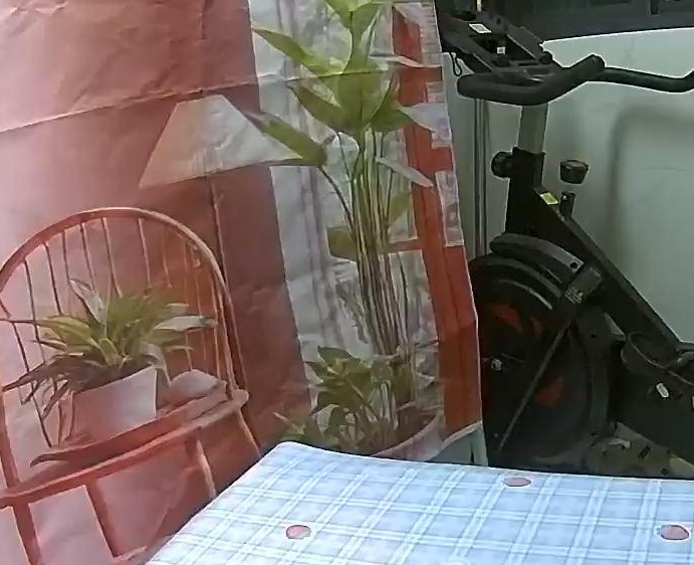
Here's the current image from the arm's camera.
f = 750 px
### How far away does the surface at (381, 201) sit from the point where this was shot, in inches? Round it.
52 inches.

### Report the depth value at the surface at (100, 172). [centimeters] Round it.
103 centimeters.

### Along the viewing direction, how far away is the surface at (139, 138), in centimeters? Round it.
106 centimeters.

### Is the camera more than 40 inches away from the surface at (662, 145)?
Yes.

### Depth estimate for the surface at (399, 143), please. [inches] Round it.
52 inches.

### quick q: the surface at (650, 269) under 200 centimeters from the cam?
Yes.

